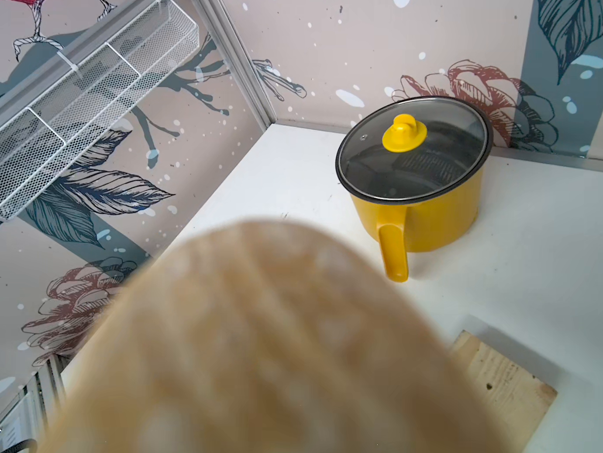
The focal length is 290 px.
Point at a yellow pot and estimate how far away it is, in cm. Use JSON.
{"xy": [411, 157], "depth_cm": 34.1}
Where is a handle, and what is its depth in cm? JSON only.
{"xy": [391, 214], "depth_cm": 32.3}
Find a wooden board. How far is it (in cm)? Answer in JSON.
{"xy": [513, 392], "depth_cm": 26.0}
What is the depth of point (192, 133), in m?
0.712
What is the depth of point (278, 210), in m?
0.582
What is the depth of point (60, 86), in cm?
48.2
